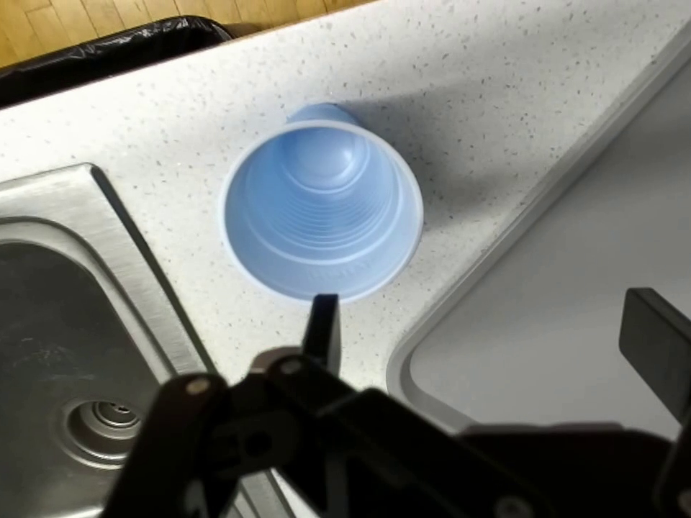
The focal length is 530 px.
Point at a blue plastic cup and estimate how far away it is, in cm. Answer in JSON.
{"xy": [323, 214], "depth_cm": 32.7}
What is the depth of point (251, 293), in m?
0.391
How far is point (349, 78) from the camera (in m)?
0.324
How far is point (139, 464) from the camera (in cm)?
8.5
